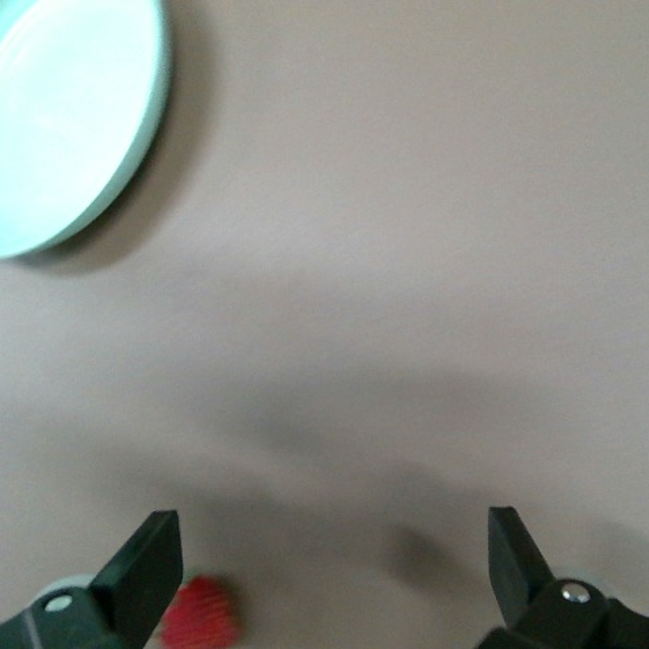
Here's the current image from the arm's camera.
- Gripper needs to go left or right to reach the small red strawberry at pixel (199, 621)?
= left
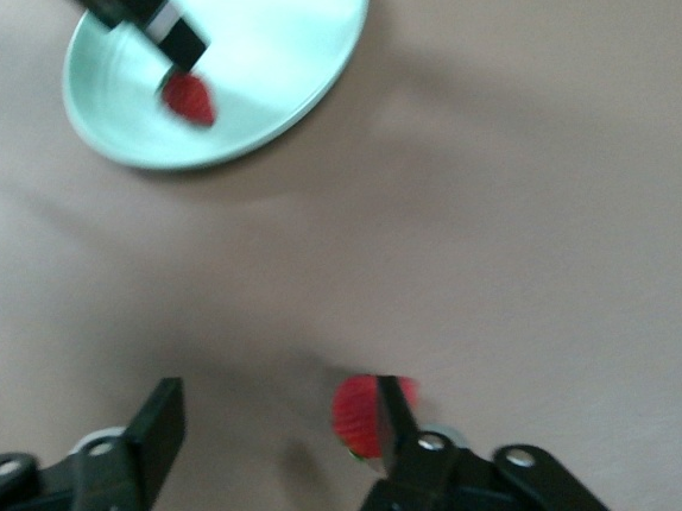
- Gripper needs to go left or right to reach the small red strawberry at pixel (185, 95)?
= left
